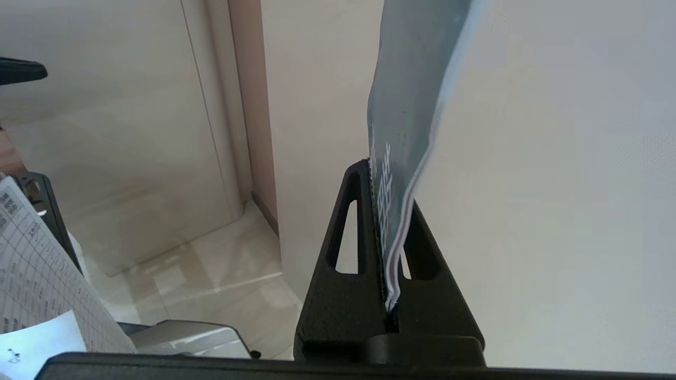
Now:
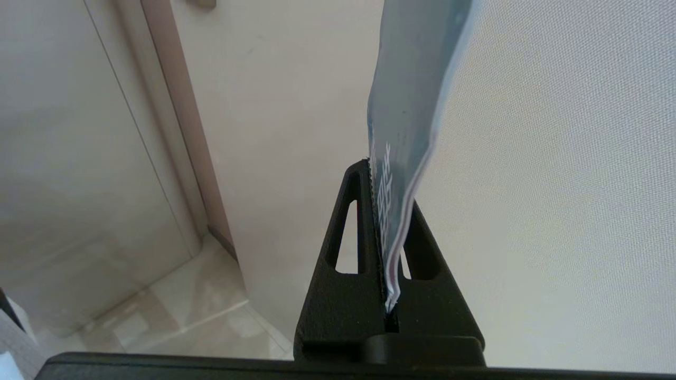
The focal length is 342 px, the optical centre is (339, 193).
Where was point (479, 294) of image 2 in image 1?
[561, 331]
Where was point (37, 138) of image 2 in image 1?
[109, 85]
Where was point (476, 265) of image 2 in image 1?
[567, 300]
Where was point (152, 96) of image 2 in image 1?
[219, 56]
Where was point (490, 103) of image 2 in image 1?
[655, 118]
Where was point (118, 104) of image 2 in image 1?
[186, 61]
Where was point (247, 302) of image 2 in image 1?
[280, 274]
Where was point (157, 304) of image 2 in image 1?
[196, 260]
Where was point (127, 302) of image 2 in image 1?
[168, 253]
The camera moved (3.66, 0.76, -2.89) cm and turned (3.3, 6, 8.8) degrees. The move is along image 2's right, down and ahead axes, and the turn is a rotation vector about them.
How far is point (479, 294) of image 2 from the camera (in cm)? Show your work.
In image 1: (561, 331)
Lens distortion: small
Corrected for the turn = (561, 331) rotated by (-3.3, -6, -8.8) degrees = (536, 313)
Parallax in x = 536 - 479 = 57 px
Pixels from centre = 536 - 339 = 197 px
Depth = (focal length * move right - pixels from centre * move ahead) / parallax = (342 * 3.66 - 197 * (-2.89)) / 57 = (1251.72 - (-569.33)) / 57 = 1821.05 / 57 = 31.9 cm
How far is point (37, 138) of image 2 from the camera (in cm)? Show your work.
In image 1: (109, 85)
Lens distortion: small
Corrected for the turn = (109, 85) rotated by (-3.3, -6, -8.8) degrees = (43, 140)
Parallax in x = 43 - 37 = 6 px, too small to triangulate
Depth ~ 63.8 cm
